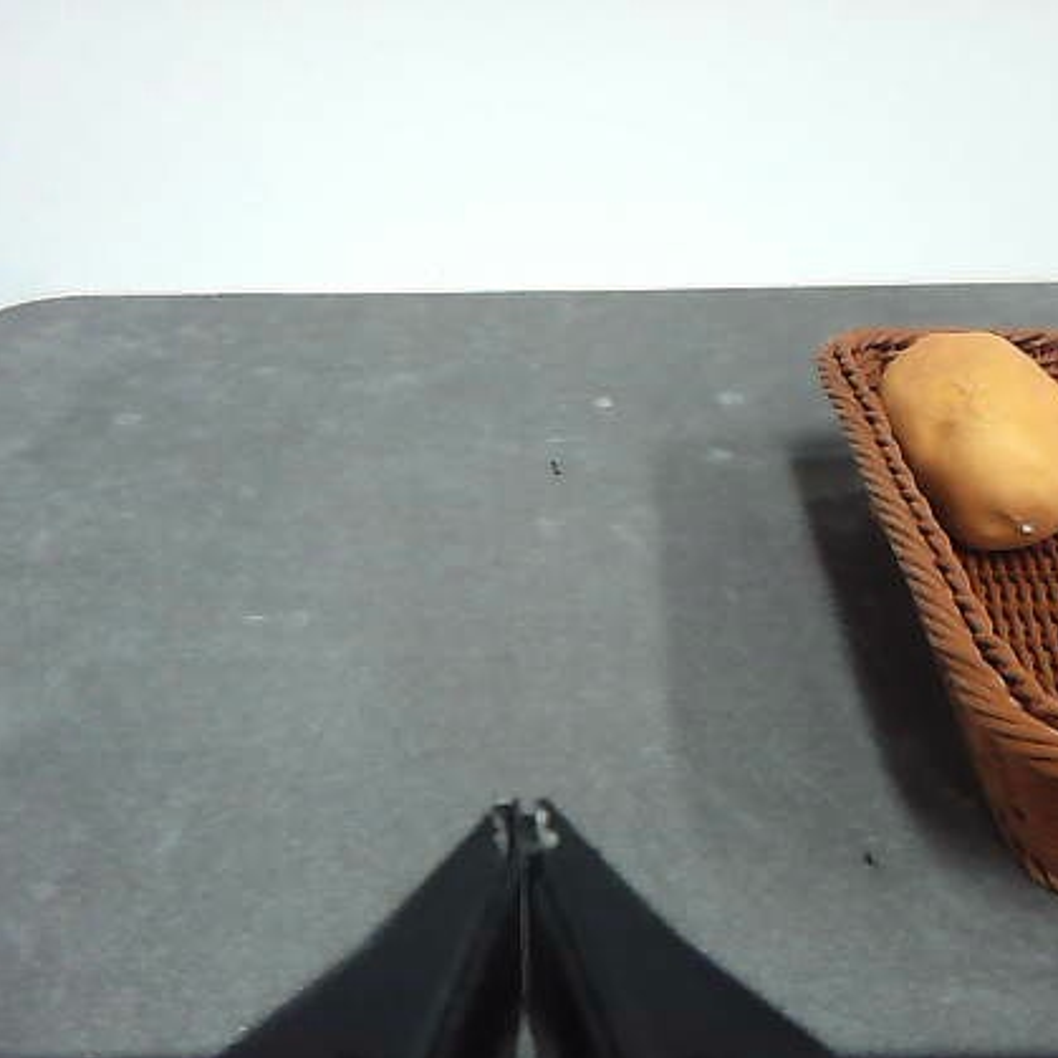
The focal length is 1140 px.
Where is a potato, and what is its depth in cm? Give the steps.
Position in the image: (986, 427)
Endpoints: (943, 334), (1040, 539)
Apparent size = √((1040 − 943)² + (539 − 334)²) = 227 px
Actual size ≈ 8.3 cm
Depth = focal length × actual size / apparent size = 1140 × 8.3 / 227 = 41.7 cm
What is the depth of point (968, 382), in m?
0.395
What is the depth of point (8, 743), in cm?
33.9
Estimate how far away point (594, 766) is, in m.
0.330
